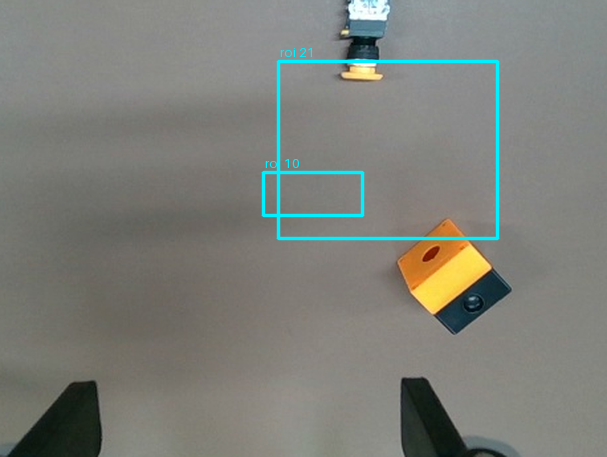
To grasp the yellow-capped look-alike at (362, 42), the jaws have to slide right.
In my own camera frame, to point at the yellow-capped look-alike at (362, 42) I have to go up.
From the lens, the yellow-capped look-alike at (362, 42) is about 0.47 meters away.
